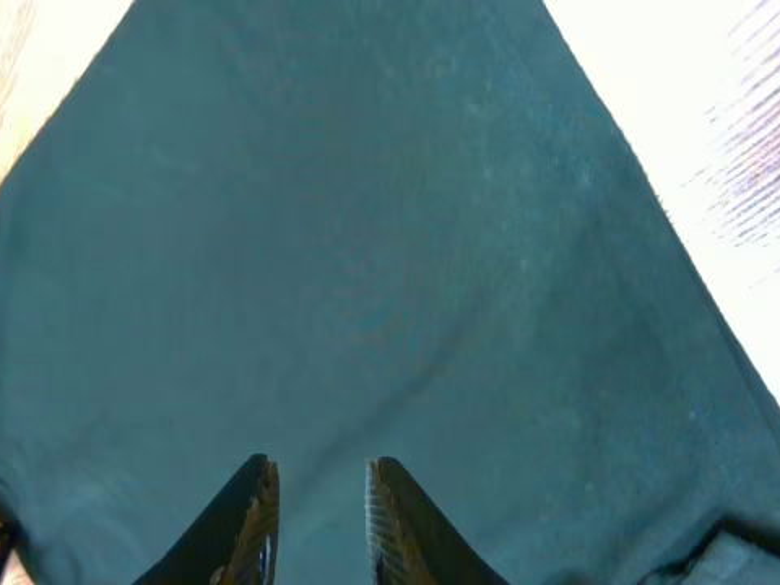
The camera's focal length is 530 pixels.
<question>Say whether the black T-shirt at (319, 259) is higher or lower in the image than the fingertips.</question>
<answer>The black T-shirt at (319, 259) is higher in the image.</answer>
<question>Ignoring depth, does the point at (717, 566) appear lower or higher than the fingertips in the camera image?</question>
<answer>In the camera image, the point at (717, 566) appears lower than the fingertips.</answer>
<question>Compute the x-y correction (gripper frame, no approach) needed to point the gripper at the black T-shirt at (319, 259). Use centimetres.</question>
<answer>To line the gripper up with the black T-shirt at (319, 259) in its own frame, it should move 0.2 centimetres left and 2.8 centimetres down.</answer>
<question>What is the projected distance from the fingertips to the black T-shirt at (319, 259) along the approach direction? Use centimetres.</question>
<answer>Measured along the approach axis, the fingertips are short of the black T-shirt at (319, 259) by 18.5 centimetres.</answer>
